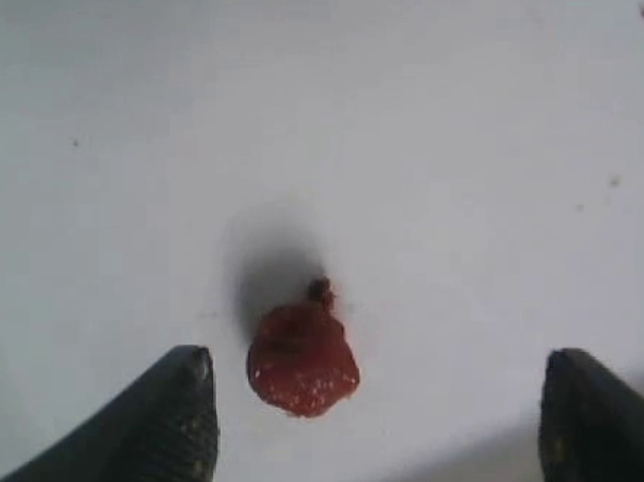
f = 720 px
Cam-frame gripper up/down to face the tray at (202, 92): up
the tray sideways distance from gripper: left 1.6 in
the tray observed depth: 7.0 in
